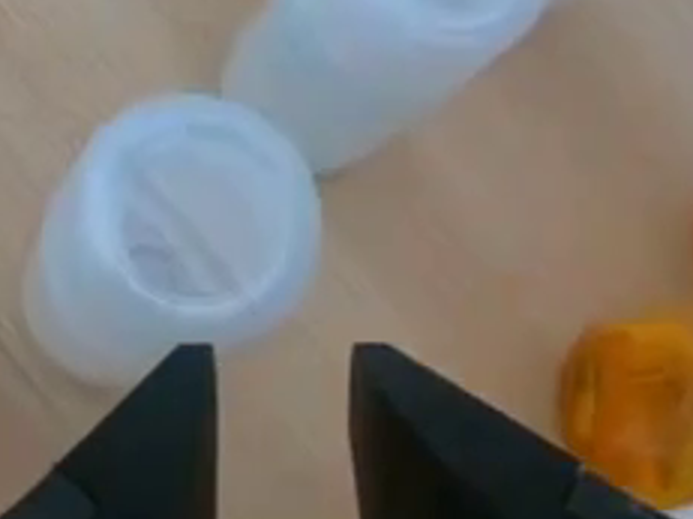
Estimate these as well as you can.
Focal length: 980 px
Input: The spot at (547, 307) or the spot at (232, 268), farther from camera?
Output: the spot at (547, 307)
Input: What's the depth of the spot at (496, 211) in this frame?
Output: 205mm
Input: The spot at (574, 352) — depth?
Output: 205mm
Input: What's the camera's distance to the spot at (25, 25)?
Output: 173mm
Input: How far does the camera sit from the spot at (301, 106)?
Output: 162mm
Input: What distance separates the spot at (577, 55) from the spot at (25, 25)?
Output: 117mm
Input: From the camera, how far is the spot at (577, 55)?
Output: 220mm
